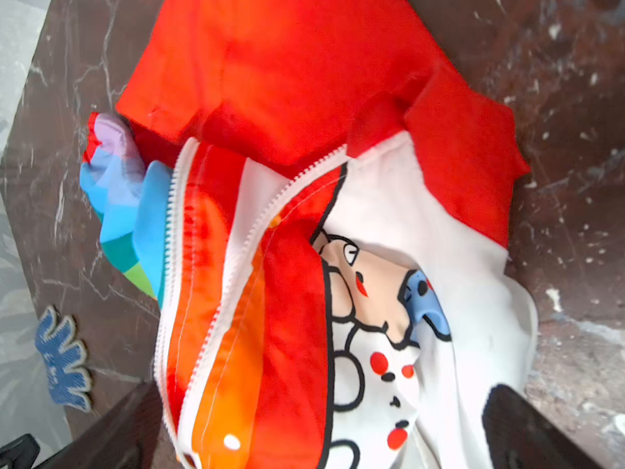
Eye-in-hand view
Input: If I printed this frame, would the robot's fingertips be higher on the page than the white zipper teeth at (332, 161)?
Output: no
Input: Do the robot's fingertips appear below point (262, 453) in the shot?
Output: no
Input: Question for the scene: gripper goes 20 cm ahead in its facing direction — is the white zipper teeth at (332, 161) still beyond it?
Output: no
